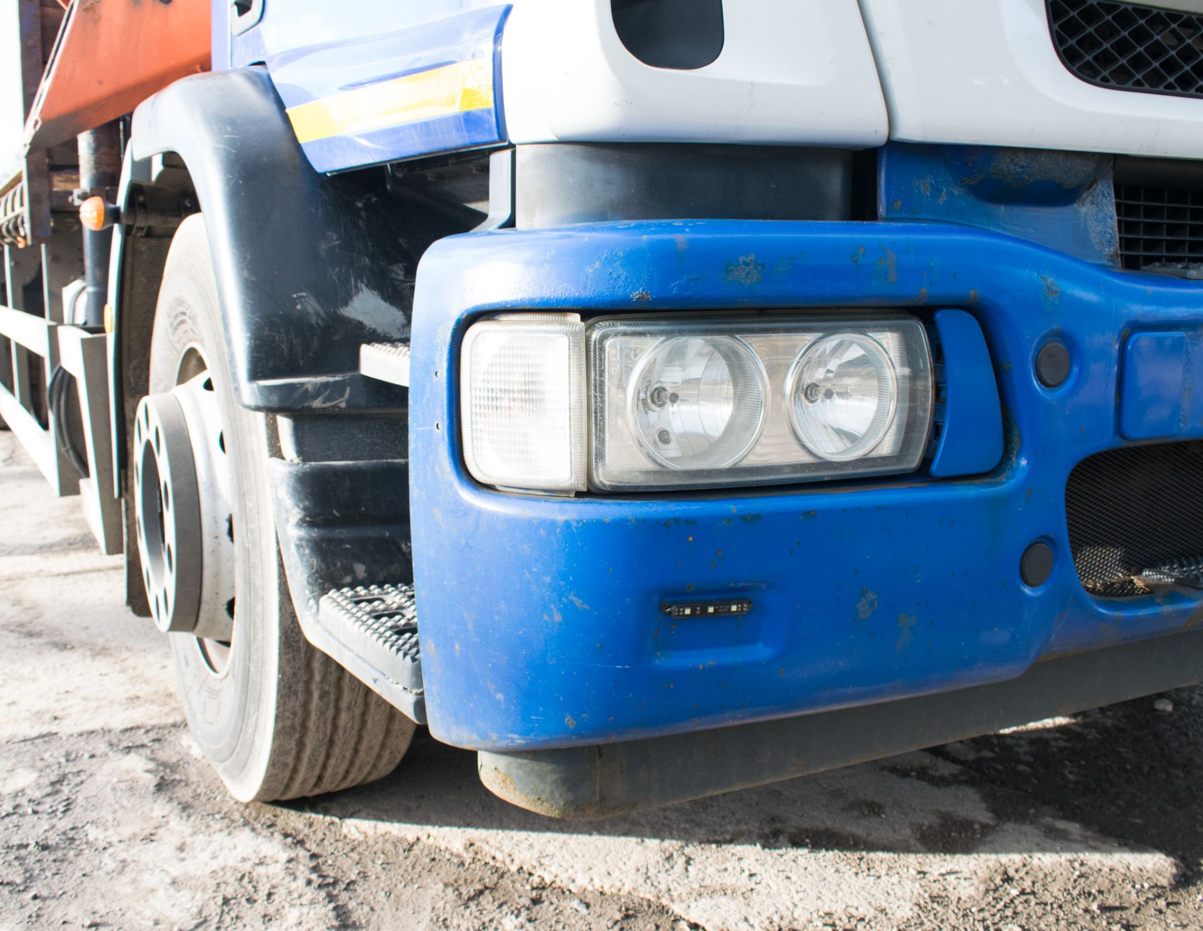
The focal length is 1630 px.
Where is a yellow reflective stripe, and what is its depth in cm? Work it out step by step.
Location: (397, 101)
Endpoints: (294, 125), (491, 79)
Size in pixels = √((491 − 294)² + (125 − 79)²) = 202 px
Real size ≈ 27.3 cm
Distance = focal length × real size ÷ size in pixels = 1630 × 27.3 ÷ 202 = 220.3 cm
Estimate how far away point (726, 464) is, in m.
1.95
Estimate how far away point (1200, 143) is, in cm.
224.7
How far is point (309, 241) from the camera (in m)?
2.40
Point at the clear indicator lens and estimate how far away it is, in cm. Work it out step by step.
Location: (525, 403)
Endpoints: (520, 318), (529, 488)
Size in pixels = √((529 − 520)² + (488 − 318)²) = 170 px
Real size ≈ 20.2 cm
Distance = focal length × real size ÷ size in pixels = 1630 × 20.2 ÷ 170 = 193.7 cm
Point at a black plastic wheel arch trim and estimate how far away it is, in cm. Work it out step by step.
Location: (284, 244)
Endpoints: (197, 76), (371, 408)
Size in pixels = √((371 − 197)² + (408 − 76)²) = 375 px
Real size ≈ 55.4 cm
Distance = focal length × real size ÷ size in pixels = 1630 × 55.4 ÷ 375 = 240.8 cm
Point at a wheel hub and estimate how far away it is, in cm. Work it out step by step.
Location: (184, 511)
Endpoints: (177, 386), (194, 634)
Size in pixels = √((194 − 177)² + (634 − 386)²) = 249 px
Real size ≈ 43.3 cm
Distance = focal length × real size ÷ size in pixels = 1630 × 43.3 ÷ 249 = 283.4 cm
